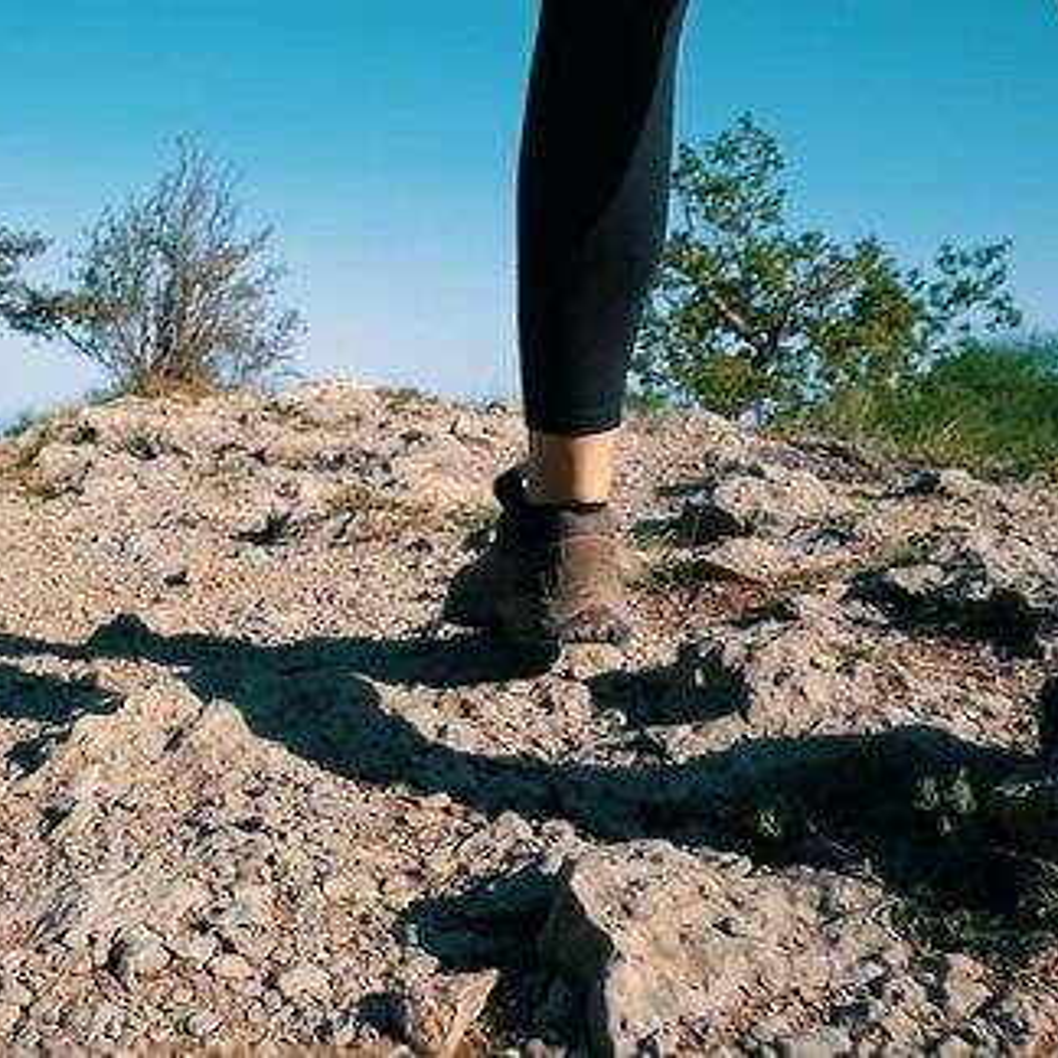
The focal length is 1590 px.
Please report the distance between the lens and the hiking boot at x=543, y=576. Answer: Maybe 1.90 metres.
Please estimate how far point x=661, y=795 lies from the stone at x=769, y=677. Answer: That's roughly 0.24 metres.
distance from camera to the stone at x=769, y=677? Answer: I'd say 1.77 metres.
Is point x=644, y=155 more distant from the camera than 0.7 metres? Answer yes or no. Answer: yes
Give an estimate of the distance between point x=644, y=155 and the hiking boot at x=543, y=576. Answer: roughly 0.50 metres
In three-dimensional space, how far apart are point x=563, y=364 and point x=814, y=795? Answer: approx 0.54 metres
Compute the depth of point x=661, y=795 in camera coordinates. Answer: Around 1.62 metres.
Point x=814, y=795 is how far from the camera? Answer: Its depth is about 1.57 metres.
